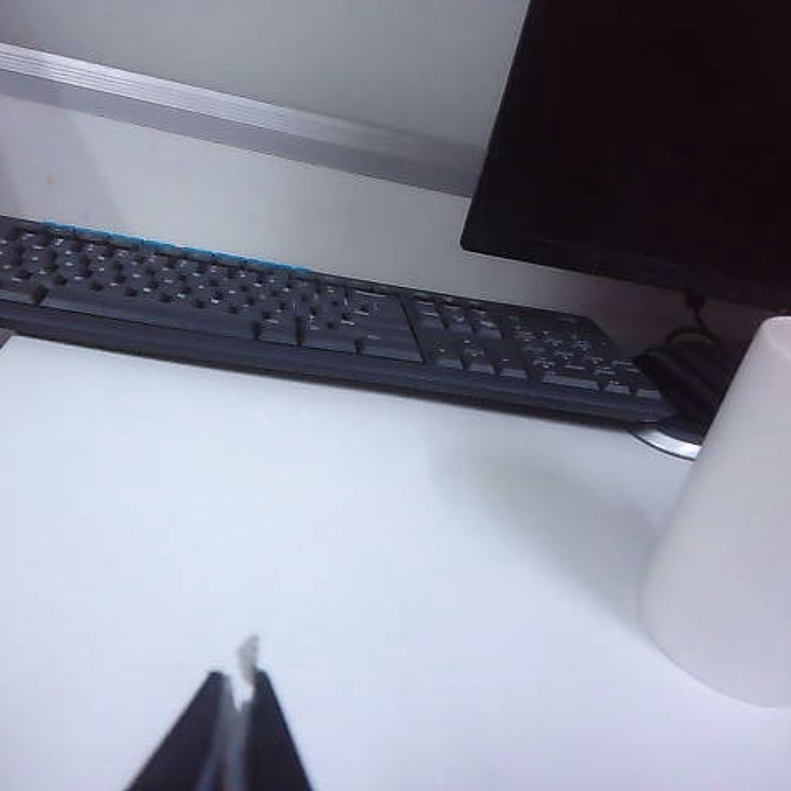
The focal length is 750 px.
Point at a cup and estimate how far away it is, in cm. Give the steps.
Location: (748, 513)
Endpoints: (734, 379), (734, 697)
Size in pixels = 697 - 379 = 318 px
Real size ≈ 11.4 cm
Distance = focal length · real size / size in pixels = 750 · 11.4 / 318 = 26.9 cm
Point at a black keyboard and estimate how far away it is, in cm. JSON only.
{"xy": [254, 305], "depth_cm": 42.8}
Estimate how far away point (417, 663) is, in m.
0.25
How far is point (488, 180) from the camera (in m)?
0.41
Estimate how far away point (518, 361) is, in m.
0.44
